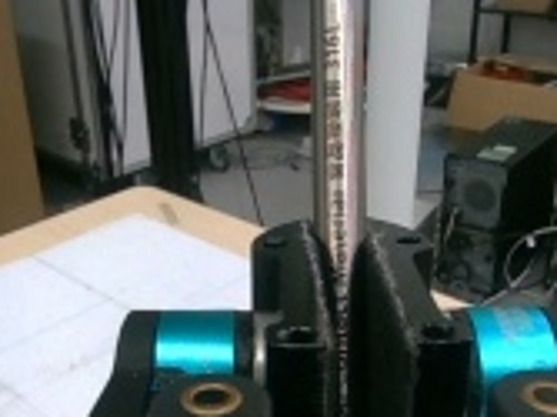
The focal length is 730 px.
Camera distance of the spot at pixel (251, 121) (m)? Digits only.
3.09
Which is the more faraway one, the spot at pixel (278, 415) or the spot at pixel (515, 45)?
spot at pixel (515, 45)
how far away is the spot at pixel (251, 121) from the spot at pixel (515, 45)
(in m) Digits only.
1.27
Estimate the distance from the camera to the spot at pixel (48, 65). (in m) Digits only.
2.41
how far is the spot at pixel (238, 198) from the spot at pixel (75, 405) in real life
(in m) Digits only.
2.03
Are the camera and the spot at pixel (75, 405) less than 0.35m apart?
Nope
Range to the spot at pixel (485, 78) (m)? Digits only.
2.78
